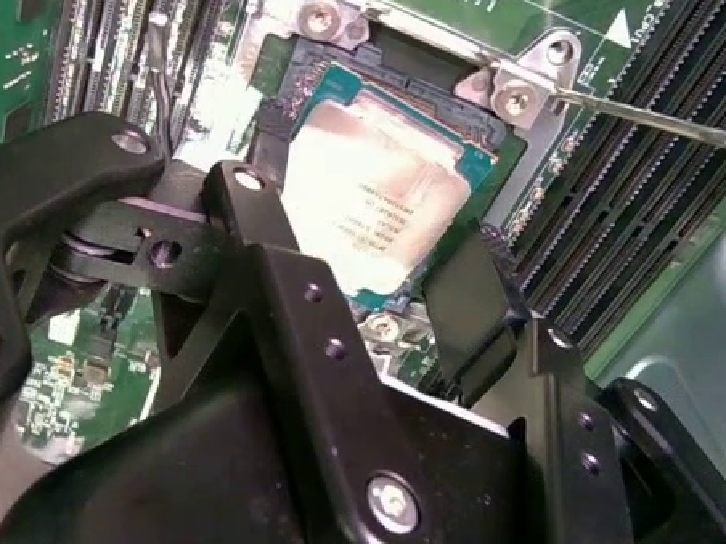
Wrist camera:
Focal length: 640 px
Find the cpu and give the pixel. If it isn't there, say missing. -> x=375, y=188
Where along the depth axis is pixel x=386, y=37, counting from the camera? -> Seen from the camera, pixel x=386, y=37 lies at a depth of 13.7 centimetres.
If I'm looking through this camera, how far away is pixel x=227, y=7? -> The estimated depth of pixel x=227, y=7 from the camera is 13.4 centimetres.
